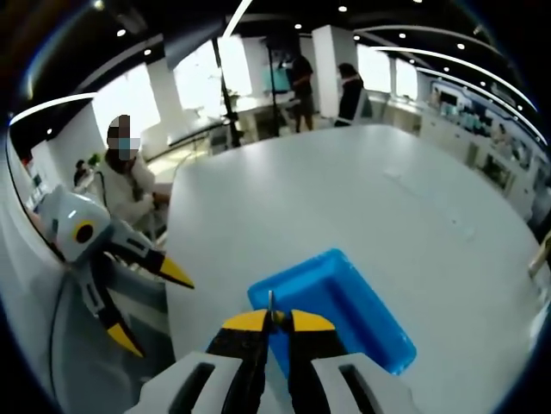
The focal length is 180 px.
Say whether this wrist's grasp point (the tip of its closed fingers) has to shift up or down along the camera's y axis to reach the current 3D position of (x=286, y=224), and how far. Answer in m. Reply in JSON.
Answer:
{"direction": "up", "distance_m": 0.055}

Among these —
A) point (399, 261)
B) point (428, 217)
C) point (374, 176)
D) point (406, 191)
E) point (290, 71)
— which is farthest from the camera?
point (290, 71)

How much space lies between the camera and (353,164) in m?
0.49

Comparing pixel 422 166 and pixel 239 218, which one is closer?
pixel 239 218

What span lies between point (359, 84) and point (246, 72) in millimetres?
2747

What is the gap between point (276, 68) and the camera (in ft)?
4.48

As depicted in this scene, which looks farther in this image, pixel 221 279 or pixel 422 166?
pixel 422 166

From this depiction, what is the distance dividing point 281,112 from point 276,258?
7.142 ft

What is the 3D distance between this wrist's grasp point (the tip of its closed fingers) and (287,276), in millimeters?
88

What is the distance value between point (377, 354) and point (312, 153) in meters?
0.56

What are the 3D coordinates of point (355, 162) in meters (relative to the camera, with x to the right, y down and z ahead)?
(0.233, -0.178, 0.502)

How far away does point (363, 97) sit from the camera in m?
1.14

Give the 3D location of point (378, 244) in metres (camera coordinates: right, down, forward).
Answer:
(0.174, 0.041, 0.283)

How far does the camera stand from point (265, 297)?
0.20m

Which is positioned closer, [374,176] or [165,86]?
[374,176]

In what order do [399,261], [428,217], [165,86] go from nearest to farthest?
[399,261], [428,217], [165,86]

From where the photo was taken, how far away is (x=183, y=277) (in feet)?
0.63

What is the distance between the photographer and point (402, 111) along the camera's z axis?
1986 millimetres

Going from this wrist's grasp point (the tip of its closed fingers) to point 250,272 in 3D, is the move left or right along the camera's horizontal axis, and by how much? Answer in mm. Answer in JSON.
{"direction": "left", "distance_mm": 46}

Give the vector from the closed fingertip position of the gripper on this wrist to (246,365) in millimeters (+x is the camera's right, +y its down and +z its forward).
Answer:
(-15, -10, -75)

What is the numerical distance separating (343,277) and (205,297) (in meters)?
0.20

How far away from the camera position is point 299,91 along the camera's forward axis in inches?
73.77

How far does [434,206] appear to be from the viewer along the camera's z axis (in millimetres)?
331

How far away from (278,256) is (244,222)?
0.357 ft

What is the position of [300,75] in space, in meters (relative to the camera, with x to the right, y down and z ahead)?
(0.265, -1.715, 1.646)

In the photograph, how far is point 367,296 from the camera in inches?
7.10

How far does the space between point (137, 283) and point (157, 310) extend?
0.06m
